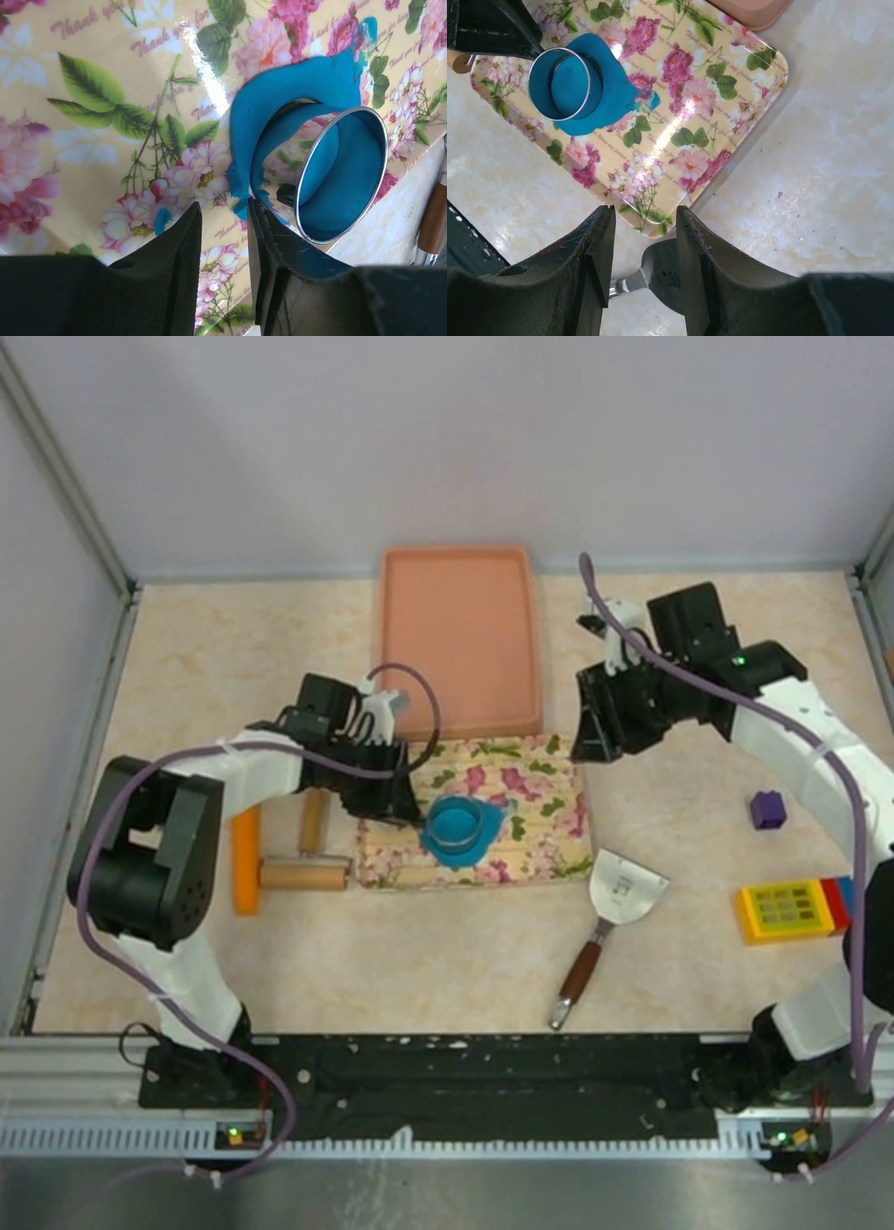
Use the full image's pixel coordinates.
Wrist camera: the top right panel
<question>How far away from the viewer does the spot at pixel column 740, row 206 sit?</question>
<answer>~0.298 m</answer>
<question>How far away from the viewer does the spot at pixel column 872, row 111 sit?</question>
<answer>~0.257 m</answer>
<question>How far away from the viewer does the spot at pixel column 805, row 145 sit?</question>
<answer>~0.274 m</answer>
